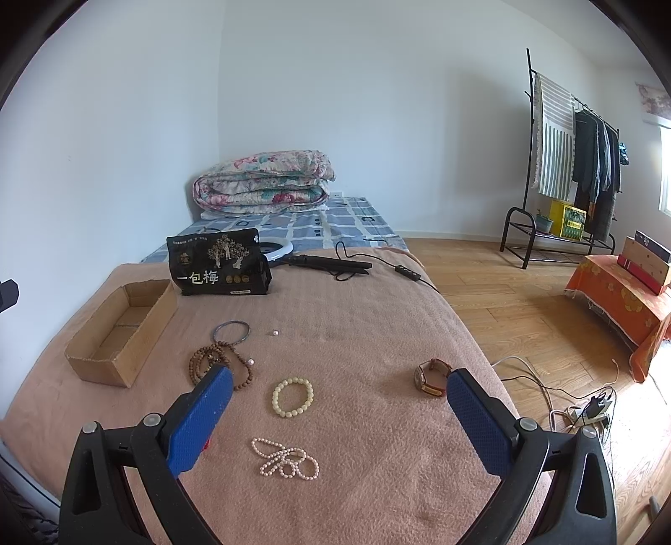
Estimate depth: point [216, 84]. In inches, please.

about 47.4 inches

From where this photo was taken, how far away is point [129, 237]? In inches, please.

about 28.5 inches

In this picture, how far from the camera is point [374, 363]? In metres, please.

about 0.372 metres

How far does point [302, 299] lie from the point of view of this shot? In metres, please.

about 0.531 metres

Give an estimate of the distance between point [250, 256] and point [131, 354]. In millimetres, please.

about 306 millimetres

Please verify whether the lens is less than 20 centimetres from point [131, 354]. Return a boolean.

false

